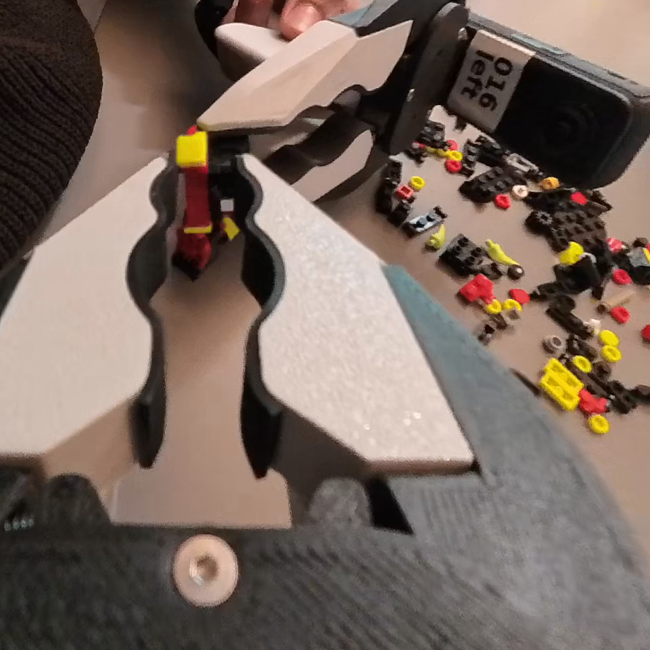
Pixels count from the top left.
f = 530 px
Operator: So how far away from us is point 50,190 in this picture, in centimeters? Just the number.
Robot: 20.3
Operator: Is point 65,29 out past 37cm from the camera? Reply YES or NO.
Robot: NO
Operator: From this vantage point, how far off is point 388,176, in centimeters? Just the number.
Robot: 30.3
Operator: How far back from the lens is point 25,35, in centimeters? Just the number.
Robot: 20.5
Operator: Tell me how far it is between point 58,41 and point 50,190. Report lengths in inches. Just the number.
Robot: 3.5
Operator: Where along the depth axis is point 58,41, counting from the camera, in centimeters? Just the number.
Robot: 22.3
